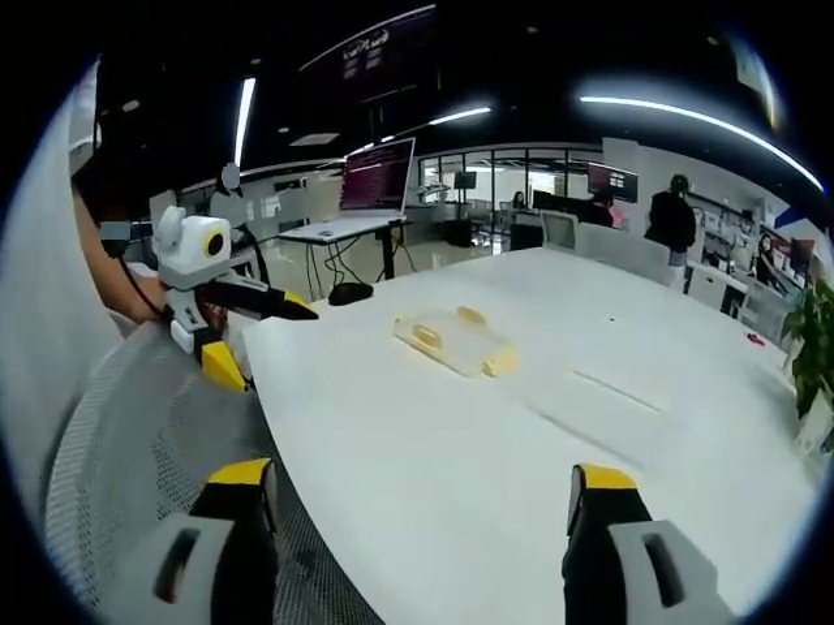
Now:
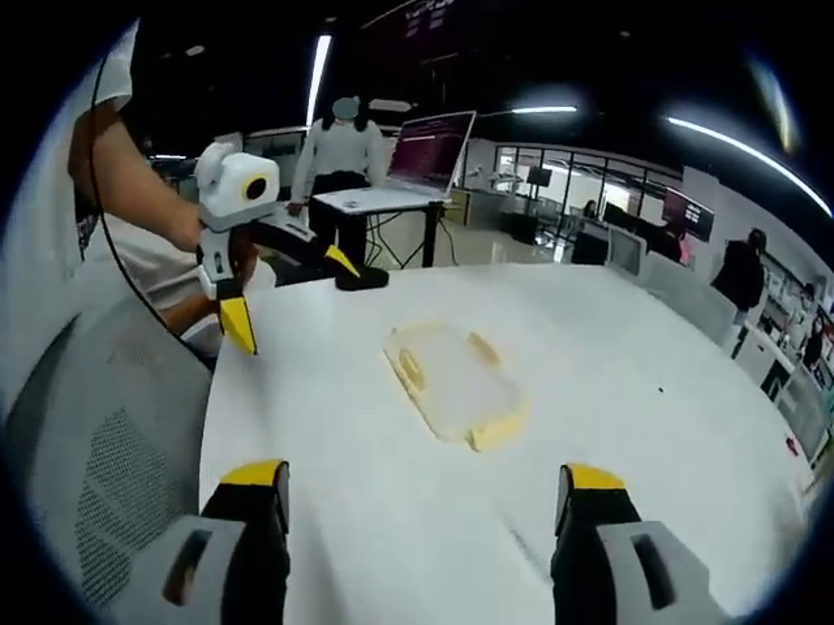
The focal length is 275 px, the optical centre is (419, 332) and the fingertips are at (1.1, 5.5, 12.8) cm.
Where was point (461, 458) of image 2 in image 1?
[486, 383]
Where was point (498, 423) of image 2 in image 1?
[502, 357]
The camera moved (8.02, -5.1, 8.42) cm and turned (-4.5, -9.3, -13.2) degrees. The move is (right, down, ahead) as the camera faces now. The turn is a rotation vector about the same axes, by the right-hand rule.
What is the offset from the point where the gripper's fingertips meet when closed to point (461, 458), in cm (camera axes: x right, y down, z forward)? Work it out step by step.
Same point in image 1: (486, 383)
Lens distortion: too large to triangulate
Estimated depth ≈ 21.9 cm
Right of the camera ≈ 3.7 cm
Down from the camera ≈ 11.0 cm
Offset = (right, down, depth) - fingertips = (3.7, 11.0, 21.9) - (1.1, 5.5, 12.8) = (2.6, 5.5, 9.1) cm
Would closing now pinch that exact spot? no
